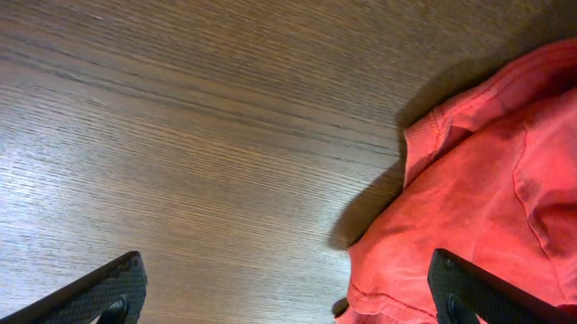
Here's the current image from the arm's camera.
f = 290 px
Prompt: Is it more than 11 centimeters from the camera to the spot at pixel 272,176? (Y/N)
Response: Y

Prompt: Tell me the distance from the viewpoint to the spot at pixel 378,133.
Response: 18.2 centimeters

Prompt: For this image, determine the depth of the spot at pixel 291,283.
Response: 23.7 centimeters

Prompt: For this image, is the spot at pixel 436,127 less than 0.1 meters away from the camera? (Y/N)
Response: N

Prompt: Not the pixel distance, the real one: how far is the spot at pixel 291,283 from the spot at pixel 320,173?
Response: 10.3 centimeters

